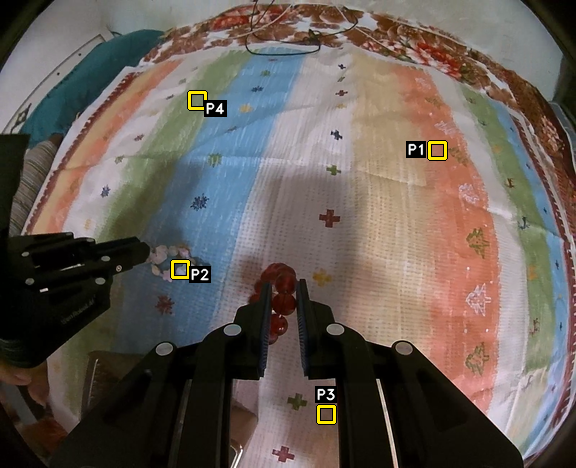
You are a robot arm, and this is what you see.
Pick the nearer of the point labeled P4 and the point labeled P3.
The point labeled P3.
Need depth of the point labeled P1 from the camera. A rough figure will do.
Around 0.24 metres.
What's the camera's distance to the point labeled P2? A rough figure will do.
Around 0.20 metres.
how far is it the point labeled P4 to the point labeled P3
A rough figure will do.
Around 0.47 metres.
